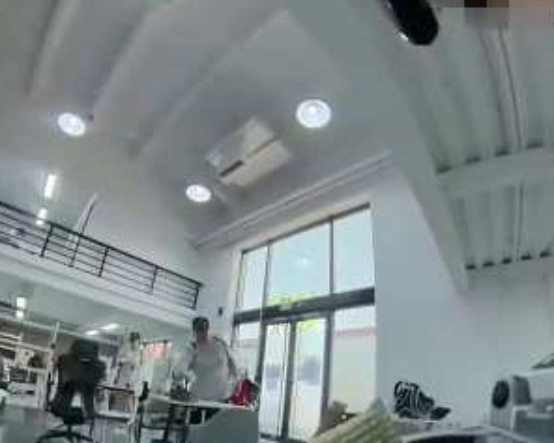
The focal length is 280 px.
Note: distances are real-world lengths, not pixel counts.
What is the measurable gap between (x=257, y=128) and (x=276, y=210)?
1.739 meters

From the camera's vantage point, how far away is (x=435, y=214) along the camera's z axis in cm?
216.4

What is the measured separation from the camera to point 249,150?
5.380m

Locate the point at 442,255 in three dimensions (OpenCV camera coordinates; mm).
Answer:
(1628, 247, 2612)

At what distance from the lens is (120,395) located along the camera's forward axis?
2.715 m

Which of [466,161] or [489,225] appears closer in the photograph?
[466,161]

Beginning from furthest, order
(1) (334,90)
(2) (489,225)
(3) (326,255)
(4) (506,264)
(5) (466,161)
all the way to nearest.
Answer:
(3) (326,255) > (1) (334,90) > (4) (506,264) > (2) (489,225) > (5) (466,161)

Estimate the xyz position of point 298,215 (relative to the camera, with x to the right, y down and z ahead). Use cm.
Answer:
(42.7, -11.9, 578.3)

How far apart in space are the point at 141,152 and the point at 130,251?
7.346 feet

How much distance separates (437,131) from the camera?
184.0cm

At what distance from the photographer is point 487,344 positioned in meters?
2.704

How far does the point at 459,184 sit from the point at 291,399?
4.138m

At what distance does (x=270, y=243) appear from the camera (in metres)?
6.575

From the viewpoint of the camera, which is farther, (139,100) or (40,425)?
(139,100)

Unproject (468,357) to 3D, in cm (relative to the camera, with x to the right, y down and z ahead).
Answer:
(234.7, 144.5, 275.2)

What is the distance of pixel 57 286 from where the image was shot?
13.930 feet

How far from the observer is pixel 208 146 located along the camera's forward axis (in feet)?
19.504

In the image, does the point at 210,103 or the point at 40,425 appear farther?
the point at 210,103

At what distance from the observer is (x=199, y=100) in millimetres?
5123

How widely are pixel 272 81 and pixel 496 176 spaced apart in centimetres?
382.0

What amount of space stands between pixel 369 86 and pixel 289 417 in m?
4.705

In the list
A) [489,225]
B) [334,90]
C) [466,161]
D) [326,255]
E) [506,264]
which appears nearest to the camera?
[466,161]

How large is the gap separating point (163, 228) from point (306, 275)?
3.801 metres
